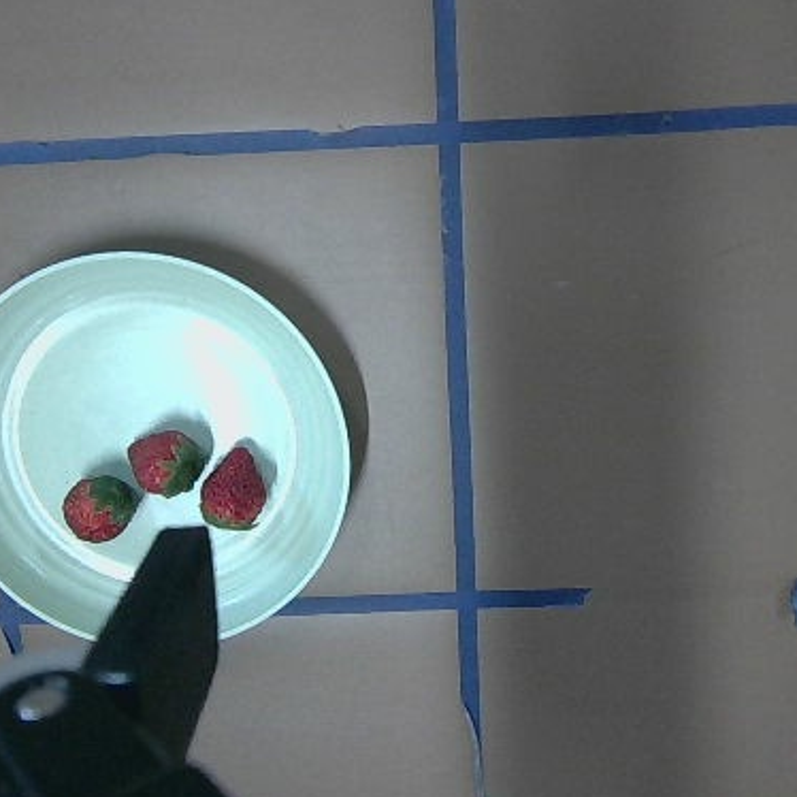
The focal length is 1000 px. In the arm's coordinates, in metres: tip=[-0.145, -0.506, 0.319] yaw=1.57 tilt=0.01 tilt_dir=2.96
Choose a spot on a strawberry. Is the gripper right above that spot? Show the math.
Strawberry: pixel (235, 486)
Going straight down, the gripper lands at: (477, 265)
Error right in the image ~ -0.115 m
Error up in the image ~ -0.101 m
Image right, in the arm's axes = (cos(yaw), sin(yaw)) = (cos(1.57), sin(1.57)) = (0.001, 1.000)
Image up, in the arm's axes = (-sin(yaw), cos(yaw)) = (-1.000, 0.001)
Move = error right * image right + error up * image up = -0.115 * (0.001, 1.000) + (-0.101) * (-1.000, 0.001) = (0.101, -0.115) m
New position = tip + move = (-0.145, -0.506) + (0.101, -0.115) = (-0.044, -0.621) m
Distance to move = sqrt(0.101**2 + (-0.115)**2) = 0.153 m
Lined up (within 0.02 m)? 0.153 >= 0.02, so no
